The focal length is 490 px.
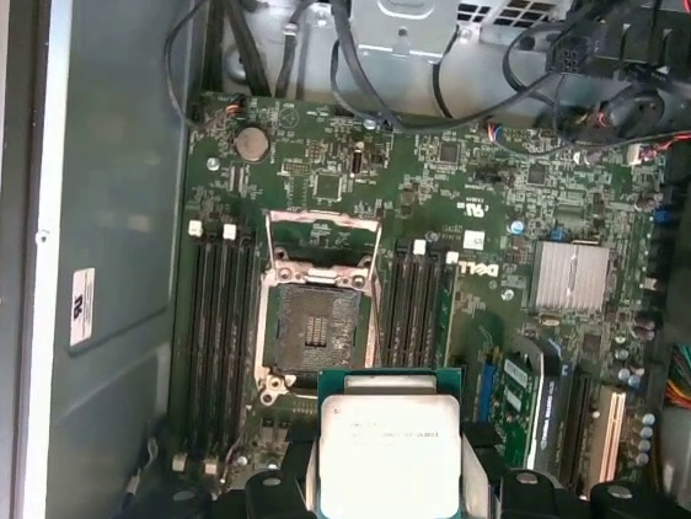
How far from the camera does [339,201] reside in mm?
314

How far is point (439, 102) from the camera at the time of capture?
31.1 centimetres

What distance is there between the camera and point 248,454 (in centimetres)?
32.8

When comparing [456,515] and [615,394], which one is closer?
[456,515]

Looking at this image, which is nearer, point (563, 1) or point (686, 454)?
point (563, 1)

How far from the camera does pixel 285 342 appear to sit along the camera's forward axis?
0.32m

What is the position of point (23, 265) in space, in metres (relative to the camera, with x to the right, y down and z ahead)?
(-0.108, 0.002, 0.165)

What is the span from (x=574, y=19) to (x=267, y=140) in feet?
0.60

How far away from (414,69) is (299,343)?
195 millimetres

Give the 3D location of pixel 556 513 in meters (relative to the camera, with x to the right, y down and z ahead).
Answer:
(0.041, 0.049, 0.092)

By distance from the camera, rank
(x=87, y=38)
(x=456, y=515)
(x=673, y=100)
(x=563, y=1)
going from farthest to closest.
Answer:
(x=673, y=100) > (x=563, y=1) > (x=87, y=38) > (x=456, y=515)

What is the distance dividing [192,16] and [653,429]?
39.7 cm

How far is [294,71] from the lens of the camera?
0.32 metres

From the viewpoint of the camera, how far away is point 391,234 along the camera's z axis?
12.43 inches

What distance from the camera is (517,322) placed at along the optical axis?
32.1 cm

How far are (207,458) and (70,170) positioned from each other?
0.21m

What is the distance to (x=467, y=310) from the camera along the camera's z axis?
32.1 cm

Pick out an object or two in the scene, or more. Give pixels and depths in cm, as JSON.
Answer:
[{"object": "cpu", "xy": [389, 458], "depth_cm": 14.5}]
